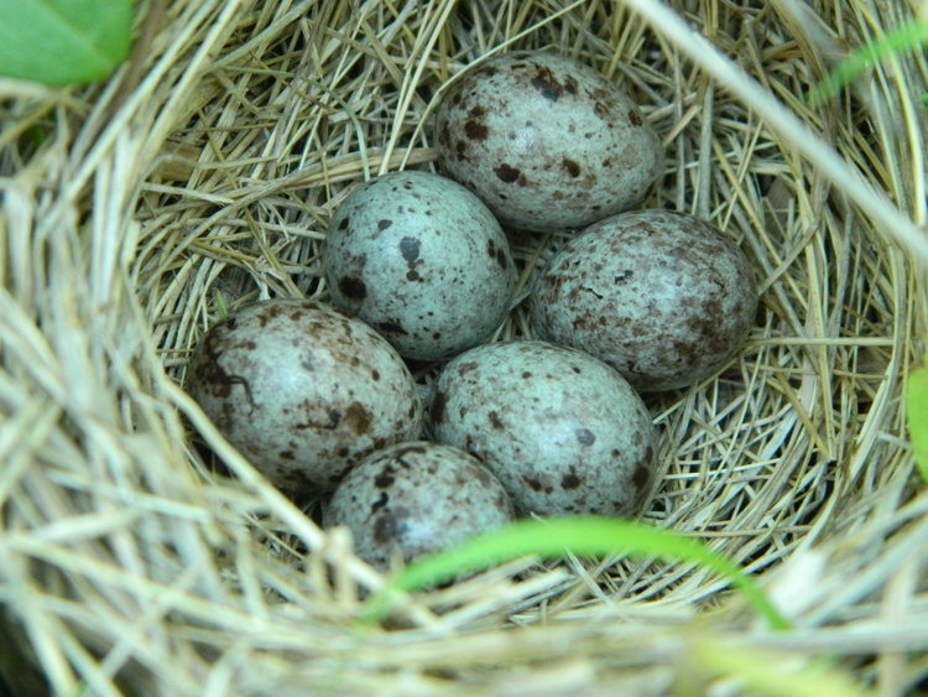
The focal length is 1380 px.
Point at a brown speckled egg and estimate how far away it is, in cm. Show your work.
Pixel: (303, 391)
Opposite edges: (194, 354), (420, 428)
Apparent size = √((420 − 194)² + (428 − 354)²) = 238 px
Physical size ≈ 2.2 cm
Distance = focal length × physical size ÷ apparent size = 1380 × 2.2 ÷ 238 = 12.8 cm
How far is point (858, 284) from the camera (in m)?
0.14
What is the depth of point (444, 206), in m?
0.14
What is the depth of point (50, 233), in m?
0.11
